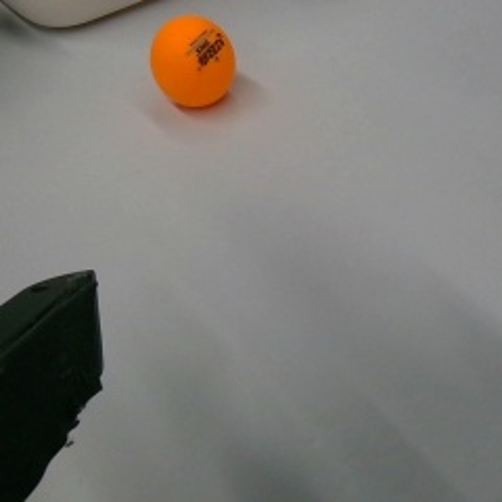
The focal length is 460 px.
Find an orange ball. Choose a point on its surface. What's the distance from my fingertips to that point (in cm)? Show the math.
Where the fingertips would meet: pixel (311, 277), depth ≈ 11.2 cm
Orange ball: pixel (191, 51), depth ≈ 19.8 cm
Forward = object depth - fingertip depth = 19.8 - 11.2 = 8.6 cm
Right of the fingertips ≈ -4.6 cm
Down from the fingertips ≈ -9.4 cm
Straight-line distance = sqrt(forward^2 + right^2 + down^2) = sqrt(8.6^2 + (-4.6)^2 + (-9.4)^2) = 13.5 cm
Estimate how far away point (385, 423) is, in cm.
13.1
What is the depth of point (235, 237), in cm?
17.6
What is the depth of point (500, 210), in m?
0.177
